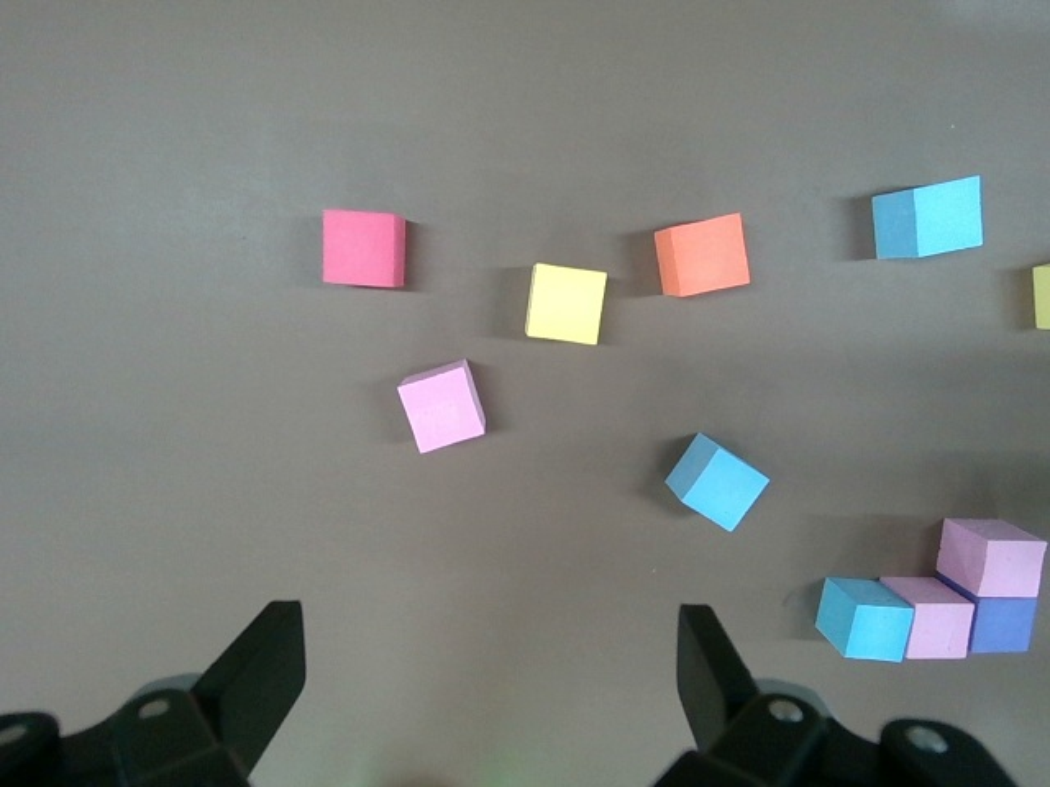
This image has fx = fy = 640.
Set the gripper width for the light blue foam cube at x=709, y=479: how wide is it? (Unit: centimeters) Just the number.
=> 7.9
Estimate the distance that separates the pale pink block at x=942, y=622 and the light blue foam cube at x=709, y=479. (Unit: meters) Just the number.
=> 0.291
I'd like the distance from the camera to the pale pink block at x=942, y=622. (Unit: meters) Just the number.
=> 0.627
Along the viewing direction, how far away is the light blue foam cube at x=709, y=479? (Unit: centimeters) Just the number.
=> 58.1
